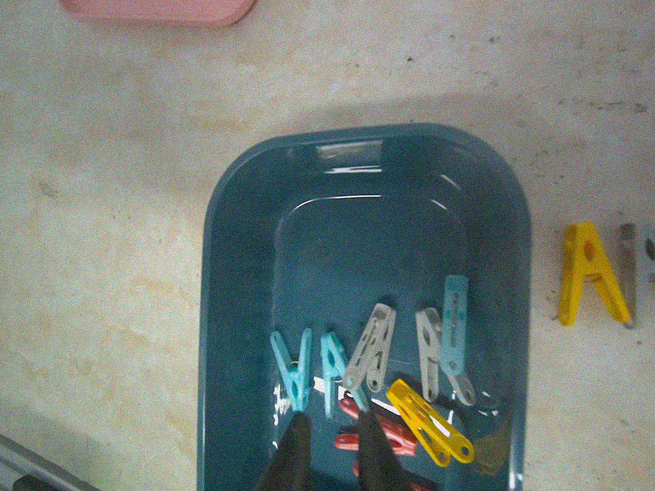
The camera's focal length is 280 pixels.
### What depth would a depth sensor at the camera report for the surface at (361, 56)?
20.2 cm

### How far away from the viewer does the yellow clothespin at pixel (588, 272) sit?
14.8 cm

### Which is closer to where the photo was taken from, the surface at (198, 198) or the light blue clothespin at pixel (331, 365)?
the light blue clothespin at pixel (331, 365)

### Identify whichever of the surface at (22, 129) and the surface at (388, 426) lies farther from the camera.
the surface at (22, 129)

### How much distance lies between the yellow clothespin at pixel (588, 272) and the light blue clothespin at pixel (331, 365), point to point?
16.3 cm

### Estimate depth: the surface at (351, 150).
15.6 cm

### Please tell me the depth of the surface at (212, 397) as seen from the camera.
15.7 cm

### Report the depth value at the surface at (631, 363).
15.0 cm

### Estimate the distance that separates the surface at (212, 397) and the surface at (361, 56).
23.2 cm

